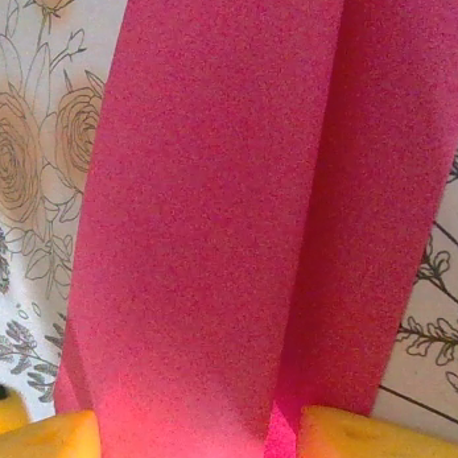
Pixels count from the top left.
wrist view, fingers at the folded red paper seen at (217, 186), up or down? Up.
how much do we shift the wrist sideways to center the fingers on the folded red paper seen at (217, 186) Right 0.3 cm.
